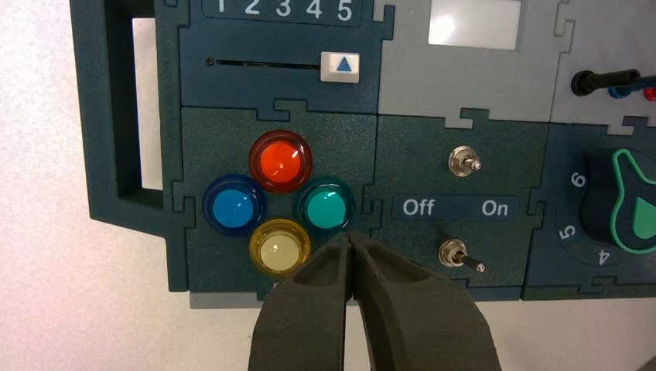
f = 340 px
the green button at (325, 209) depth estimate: 6.8 in.
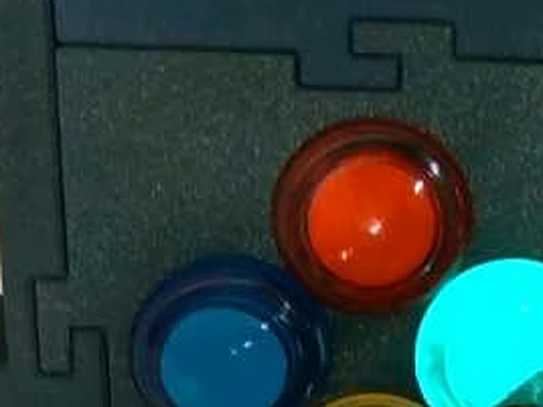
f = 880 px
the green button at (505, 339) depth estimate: 5.5 in.
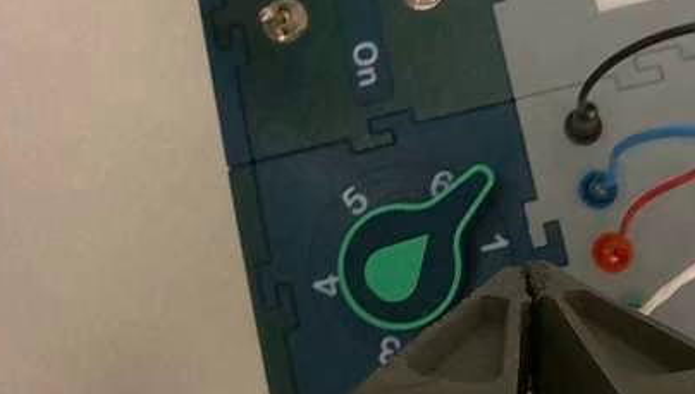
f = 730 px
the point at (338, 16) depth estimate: 10.9 in.
